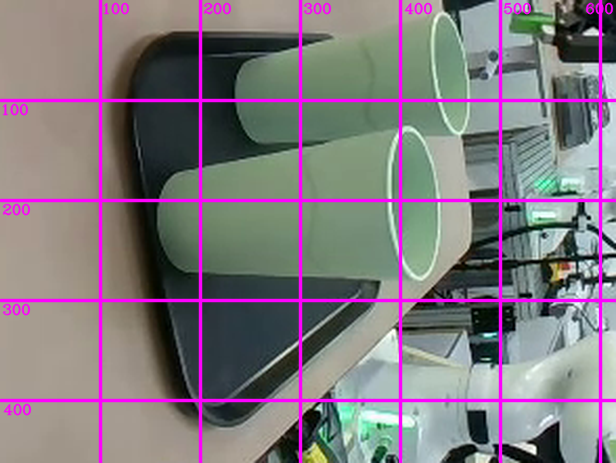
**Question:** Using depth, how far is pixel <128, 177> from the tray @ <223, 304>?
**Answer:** 13.2 centimetres

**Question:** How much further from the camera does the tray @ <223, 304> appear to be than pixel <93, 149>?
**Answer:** 11.9 centimetres

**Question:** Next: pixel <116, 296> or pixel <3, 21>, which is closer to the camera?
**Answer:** Pixel <3, 21>

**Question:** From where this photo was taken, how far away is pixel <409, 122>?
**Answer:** 48.4 centimetres

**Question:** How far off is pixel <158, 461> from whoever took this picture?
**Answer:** 45.9 centimetres

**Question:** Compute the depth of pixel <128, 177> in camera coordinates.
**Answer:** 45.0 centimetres

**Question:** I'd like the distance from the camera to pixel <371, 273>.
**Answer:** 40.2 centimetres

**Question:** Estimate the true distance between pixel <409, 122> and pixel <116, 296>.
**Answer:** 21.3 centimetres

